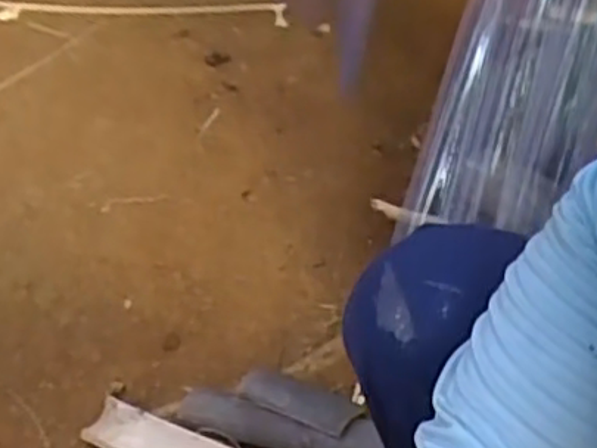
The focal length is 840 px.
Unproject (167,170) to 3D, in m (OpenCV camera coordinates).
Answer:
(-0.225, -0.091, 1.499)

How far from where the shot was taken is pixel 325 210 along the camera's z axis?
140.4cm

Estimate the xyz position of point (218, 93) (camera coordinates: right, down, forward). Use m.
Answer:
(-0.151, -0.249, 1.673)

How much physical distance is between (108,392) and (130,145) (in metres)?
0.58

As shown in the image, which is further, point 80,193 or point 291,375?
point 80,193

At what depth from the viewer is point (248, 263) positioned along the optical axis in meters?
1.33

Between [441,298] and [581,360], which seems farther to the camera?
[441,298]

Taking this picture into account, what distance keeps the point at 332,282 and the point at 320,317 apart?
90 mm

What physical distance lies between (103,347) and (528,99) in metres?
0.68

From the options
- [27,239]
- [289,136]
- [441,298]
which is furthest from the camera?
[289,136]

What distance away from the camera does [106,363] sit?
3.964ft

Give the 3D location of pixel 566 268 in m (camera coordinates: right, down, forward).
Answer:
(0.130, 0.022, 0.400)

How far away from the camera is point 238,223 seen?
1403mm

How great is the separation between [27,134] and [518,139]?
3.301 feet

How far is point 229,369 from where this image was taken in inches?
46.35

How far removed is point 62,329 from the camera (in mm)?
1261

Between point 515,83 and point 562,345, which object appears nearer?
point 562,345

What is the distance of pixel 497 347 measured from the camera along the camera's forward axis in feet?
1.36

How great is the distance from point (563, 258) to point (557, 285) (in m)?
0.01

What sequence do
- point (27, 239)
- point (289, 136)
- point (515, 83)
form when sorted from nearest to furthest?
point (515, 83)
point (27, 239)
point (289, 136)

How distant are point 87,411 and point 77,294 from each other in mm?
219

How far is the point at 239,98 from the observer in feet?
5.42

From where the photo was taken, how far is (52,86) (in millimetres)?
1795
